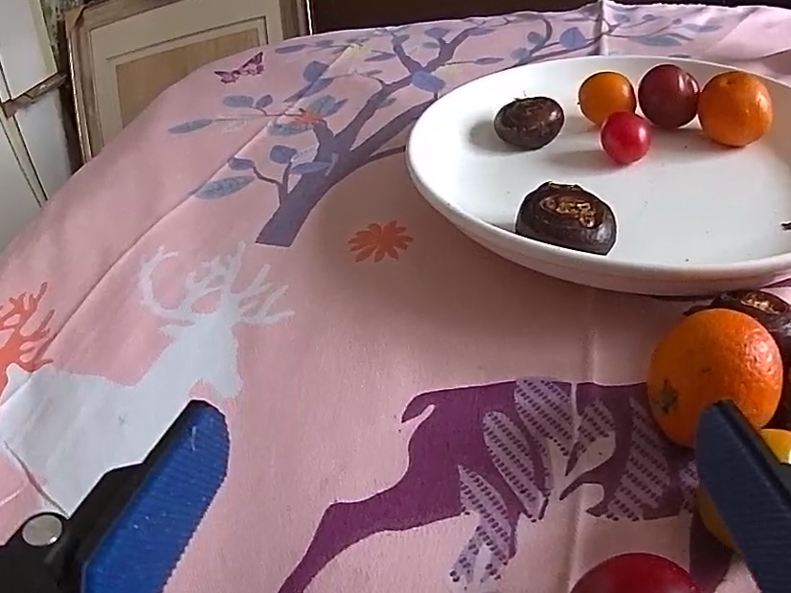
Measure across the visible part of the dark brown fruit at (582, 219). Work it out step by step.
Actual size ≈ 4.0 cm
Edges: (521, 205), (616, 227)
Apparent size = √((616 − 521)² + (227 − 205)²) = 98 px
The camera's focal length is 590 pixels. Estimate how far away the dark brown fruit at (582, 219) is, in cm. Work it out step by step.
Distance from the camera = focal length × actual size / apparent size = 590 × 4.0 / 98 = 24.1 cm
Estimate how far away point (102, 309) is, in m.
0.262
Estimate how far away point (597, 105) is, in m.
0.347
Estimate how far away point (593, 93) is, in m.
0.346
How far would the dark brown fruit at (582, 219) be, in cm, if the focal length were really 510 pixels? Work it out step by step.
Distance from the camera = focal length × actual size / apparent size = 510 × 4.0 / 98 = 20.8 cm
